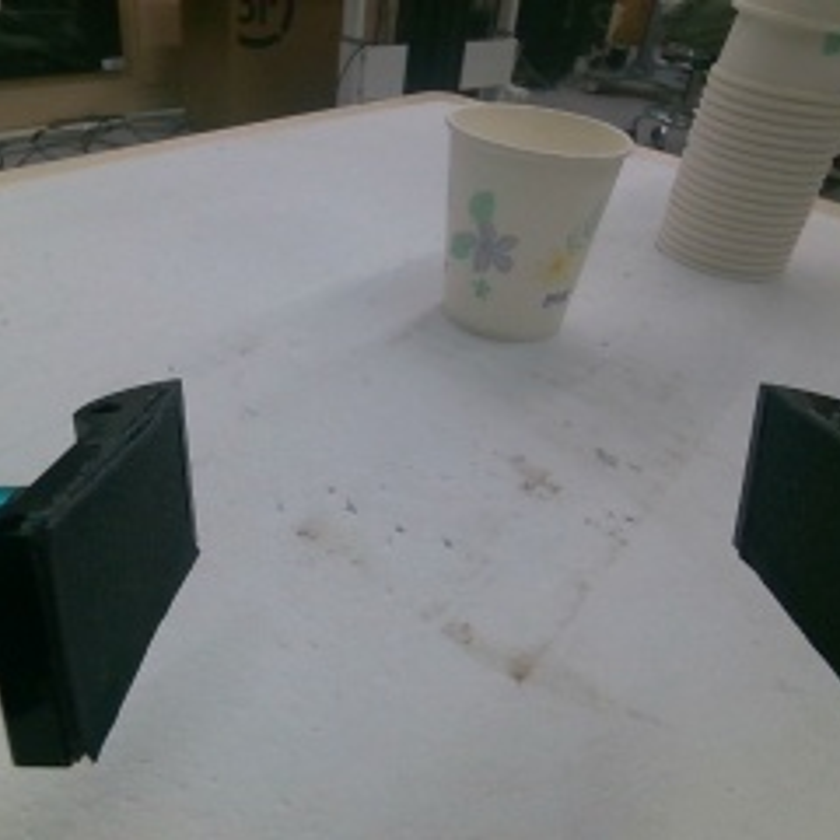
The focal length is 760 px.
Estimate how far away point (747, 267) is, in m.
0.40
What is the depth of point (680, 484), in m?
0.25
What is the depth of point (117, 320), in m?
0.30
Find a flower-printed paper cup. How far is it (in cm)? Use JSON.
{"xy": [537, 155], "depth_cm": 26.6}
